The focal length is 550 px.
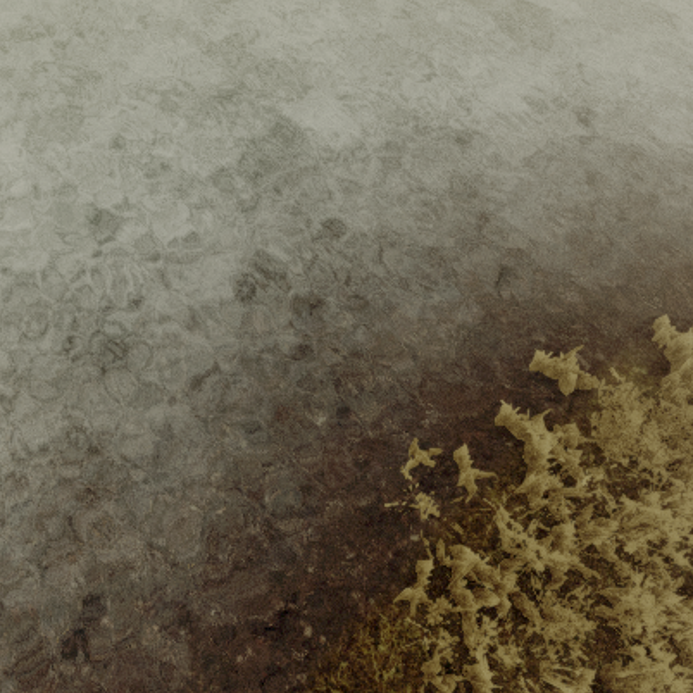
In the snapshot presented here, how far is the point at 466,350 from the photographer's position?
5667 millimetres

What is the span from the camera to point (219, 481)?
468 cm

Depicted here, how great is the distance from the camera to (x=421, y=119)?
7237 mm

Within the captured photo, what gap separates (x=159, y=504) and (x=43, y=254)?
2896mm

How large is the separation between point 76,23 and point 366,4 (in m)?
4.46

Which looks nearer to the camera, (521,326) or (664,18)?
(521,326)

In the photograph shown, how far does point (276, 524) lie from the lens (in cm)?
461

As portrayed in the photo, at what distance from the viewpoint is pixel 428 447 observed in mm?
5142

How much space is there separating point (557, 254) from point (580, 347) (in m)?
1.44

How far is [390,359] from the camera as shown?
548 cm

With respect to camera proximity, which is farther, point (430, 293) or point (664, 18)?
point (664, 18)

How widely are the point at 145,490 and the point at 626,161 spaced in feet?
23.1

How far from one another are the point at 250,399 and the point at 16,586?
2.29 m

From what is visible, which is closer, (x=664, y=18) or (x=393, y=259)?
(x=393, y=259)

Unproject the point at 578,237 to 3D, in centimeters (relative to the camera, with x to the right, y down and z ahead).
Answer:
(265, -131, 665)

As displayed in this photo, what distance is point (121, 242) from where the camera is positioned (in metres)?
5.60

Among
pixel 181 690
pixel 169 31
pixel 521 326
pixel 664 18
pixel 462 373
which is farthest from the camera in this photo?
pixel 664 18

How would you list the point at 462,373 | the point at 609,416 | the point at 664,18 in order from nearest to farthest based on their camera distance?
the point at 609,416 → the point at 462,373 → the point at 664,18

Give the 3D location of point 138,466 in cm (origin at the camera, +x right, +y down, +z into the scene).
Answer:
(-177, 100, 461)

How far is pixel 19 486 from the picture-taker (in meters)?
4.37

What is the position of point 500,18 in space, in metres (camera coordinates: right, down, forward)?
(2.46, -5.32, 8.73)

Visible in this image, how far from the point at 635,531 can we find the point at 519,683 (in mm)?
1412

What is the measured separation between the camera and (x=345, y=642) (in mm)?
4337
